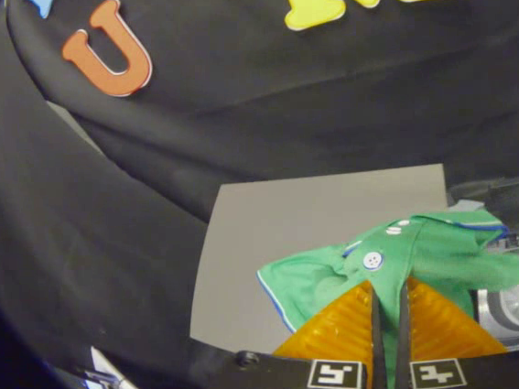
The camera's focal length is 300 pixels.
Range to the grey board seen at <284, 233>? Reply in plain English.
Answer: The picture puts the grey board seen at <284, 233> at a depth of 406 millimetres.
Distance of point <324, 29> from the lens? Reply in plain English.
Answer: Point <324, 29> appears at a camera distance of 483 millimetres.
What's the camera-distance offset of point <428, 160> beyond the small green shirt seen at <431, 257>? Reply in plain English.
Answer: The depth of point <428, 160> minus the depth of the small green shirt seen at <431, 257> comes out to 715 millimetres.
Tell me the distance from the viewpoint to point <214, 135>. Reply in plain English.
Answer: In camera coordinates, point <214, 135> has a depth of 883 millimetres.
